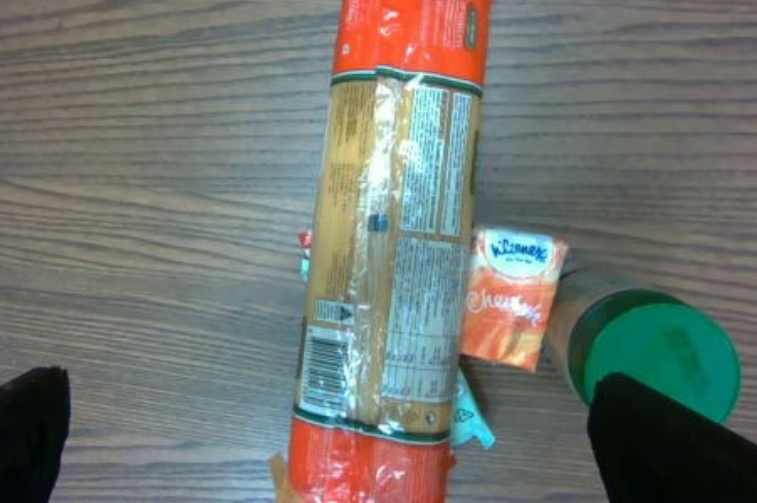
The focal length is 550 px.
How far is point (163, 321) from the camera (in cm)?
34.8
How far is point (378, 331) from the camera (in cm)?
27.2
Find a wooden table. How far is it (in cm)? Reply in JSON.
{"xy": [52, 118], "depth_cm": 34.9}
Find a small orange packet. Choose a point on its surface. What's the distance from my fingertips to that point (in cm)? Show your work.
Where the fingertips would meet: pixel (331, 398), depth ≈ 9.5 cm
Small orange packet: pixel (509, 302), depth ≈ 29.5 cm
Ahead = object depth - fingertip depth = 29.5 - 9.5 = 20.0 cm
Right of the fingertips ≈ 9.6 cm
Down from the fingertips ≈ 2.2 cm
Distance = √(ahead² + right² + down²) = √(20.0² + 9.6² + 2.2²) = 22.3 cm
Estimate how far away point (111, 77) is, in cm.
34.3
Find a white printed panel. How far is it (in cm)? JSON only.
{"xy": [336, 356], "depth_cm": 27.7}
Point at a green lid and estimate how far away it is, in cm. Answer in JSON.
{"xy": [657, 361], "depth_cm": 23.3}
